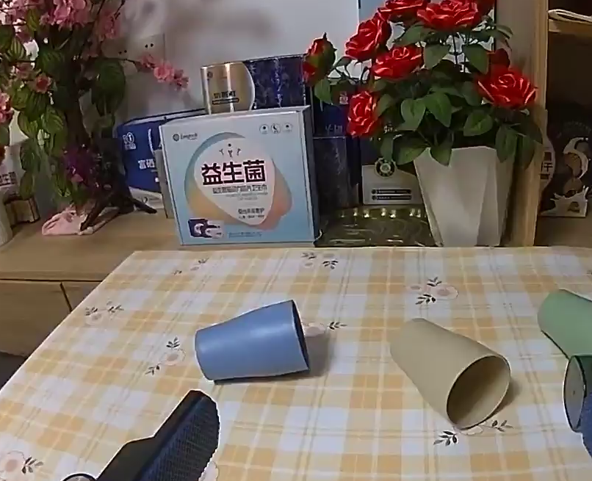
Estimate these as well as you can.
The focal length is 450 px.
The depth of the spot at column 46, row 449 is 37.3 centimeters.
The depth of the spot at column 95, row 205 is 107.3 centimeters.
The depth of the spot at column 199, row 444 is 10.2 centimeters.
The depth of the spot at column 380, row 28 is 56.3 centimeters.
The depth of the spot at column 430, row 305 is 53.5 centimeters.
